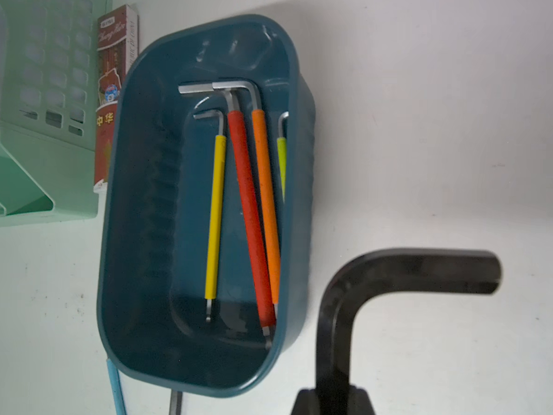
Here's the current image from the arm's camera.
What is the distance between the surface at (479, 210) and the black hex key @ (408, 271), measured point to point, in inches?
Close to 6.3 inches.
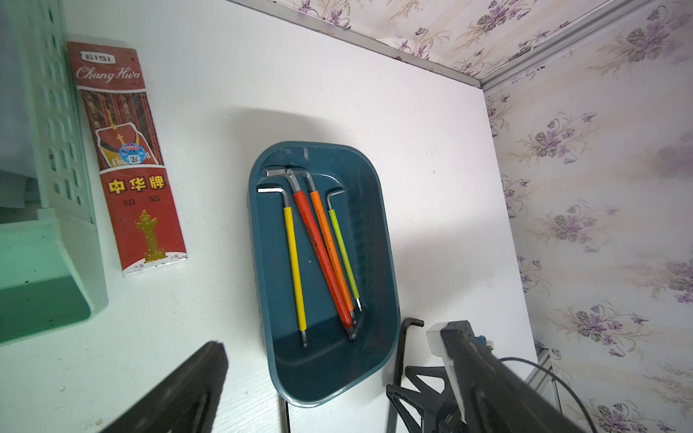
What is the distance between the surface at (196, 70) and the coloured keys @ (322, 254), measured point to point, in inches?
Close to 9.8 inches.
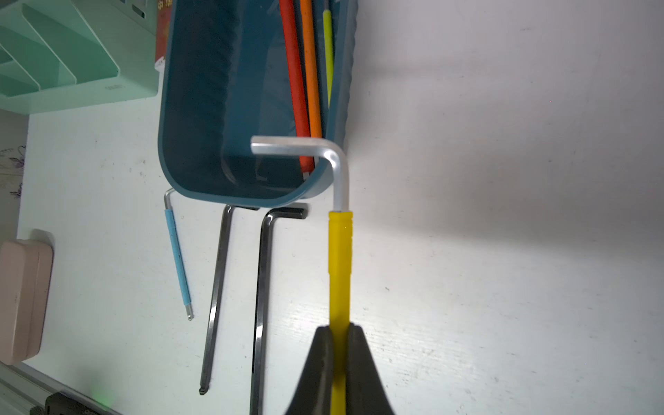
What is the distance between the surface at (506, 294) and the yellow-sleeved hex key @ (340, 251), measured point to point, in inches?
Close to 6.5 inches.
